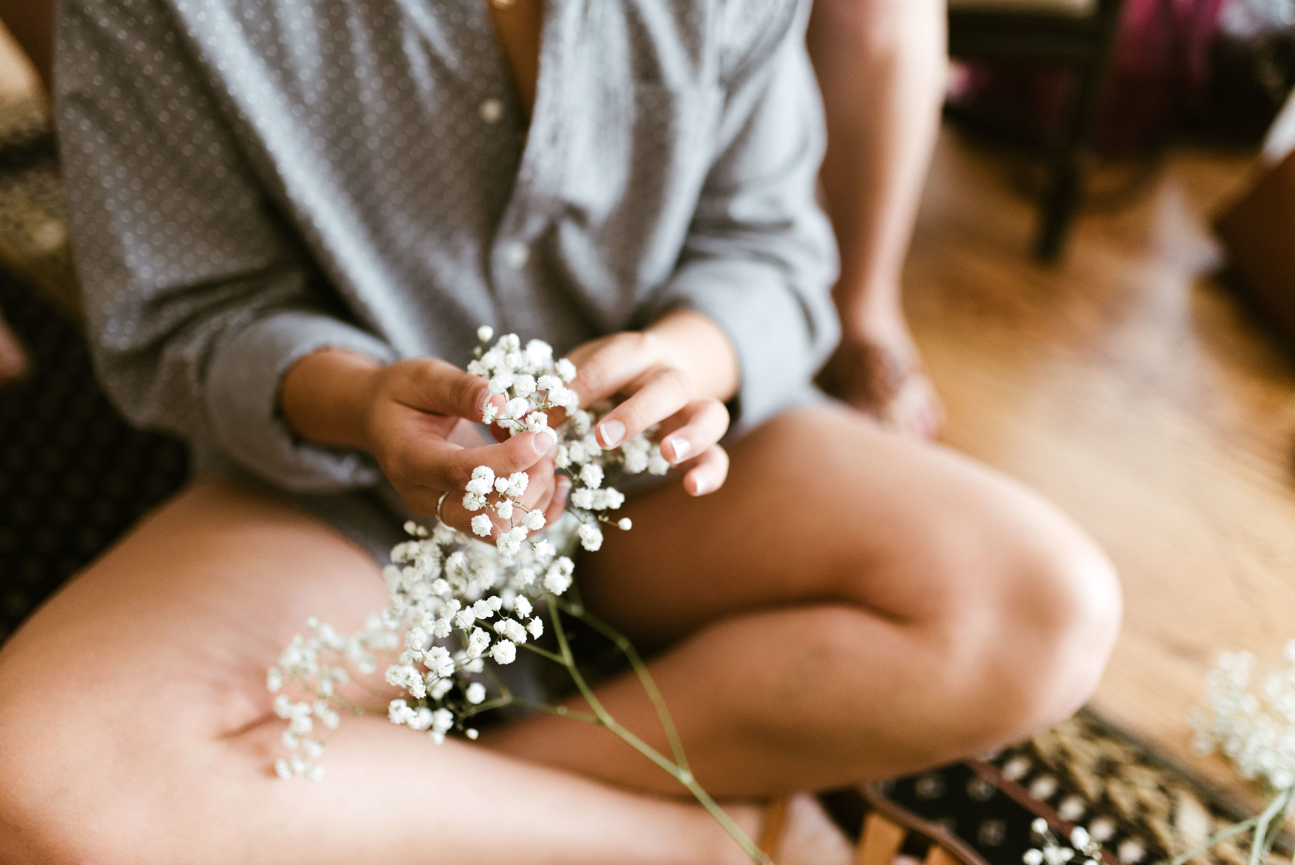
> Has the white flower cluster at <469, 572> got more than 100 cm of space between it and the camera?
No
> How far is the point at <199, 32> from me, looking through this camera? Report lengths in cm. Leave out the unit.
66.2
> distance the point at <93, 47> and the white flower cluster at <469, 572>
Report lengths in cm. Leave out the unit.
43.8
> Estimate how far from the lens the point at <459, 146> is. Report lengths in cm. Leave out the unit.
75.7
